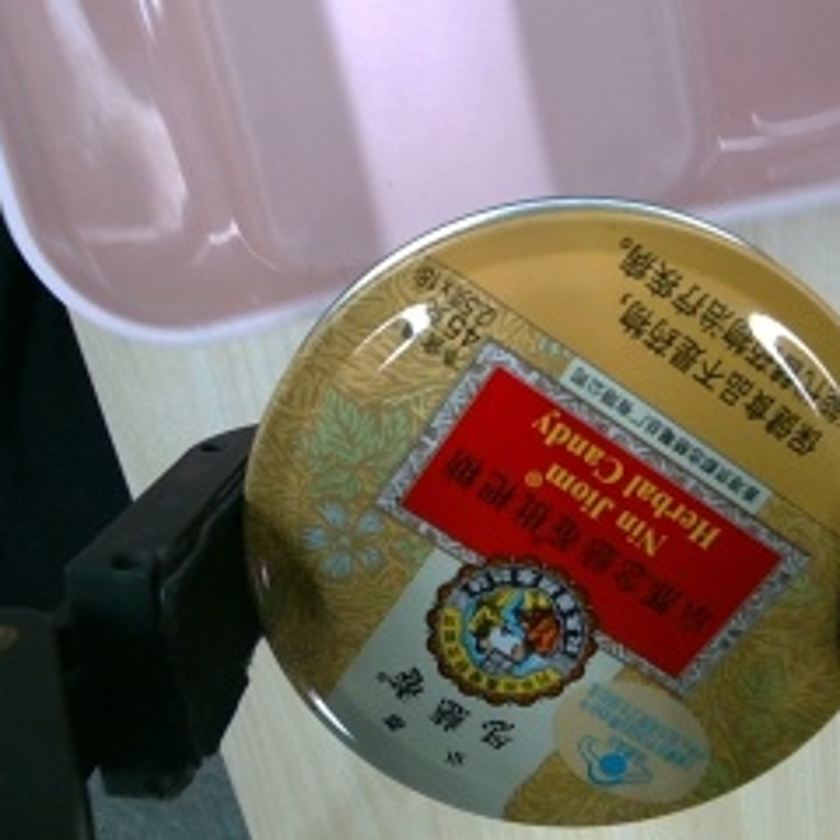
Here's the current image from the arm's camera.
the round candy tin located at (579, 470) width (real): 6.2 centimeters
